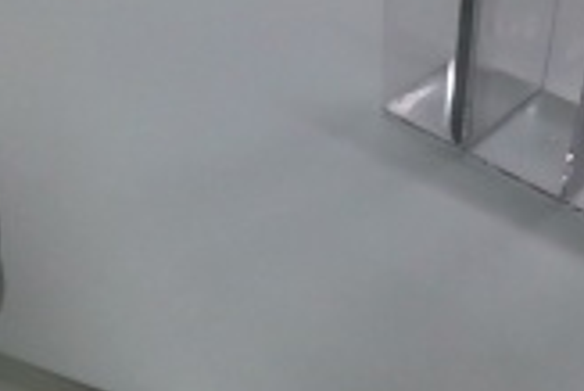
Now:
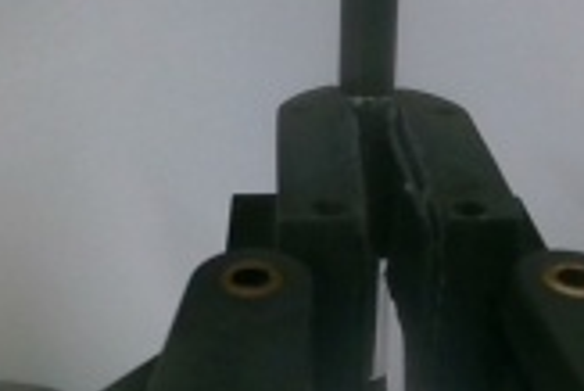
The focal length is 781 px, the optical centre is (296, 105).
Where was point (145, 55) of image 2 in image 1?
out of view
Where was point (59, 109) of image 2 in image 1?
out of view
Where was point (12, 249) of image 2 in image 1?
out of view
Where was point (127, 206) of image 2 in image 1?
out of view
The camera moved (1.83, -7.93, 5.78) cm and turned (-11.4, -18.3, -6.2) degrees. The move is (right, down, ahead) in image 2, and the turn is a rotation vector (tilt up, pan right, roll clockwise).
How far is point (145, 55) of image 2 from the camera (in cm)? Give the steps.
In image 1: out of view, so can't triangulate
Depth by eye ≈ 32.1 cm
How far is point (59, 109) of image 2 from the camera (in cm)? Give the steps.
In image 1: out of view, so can't triangulate
Depth by eye ≈ 30.6 cm
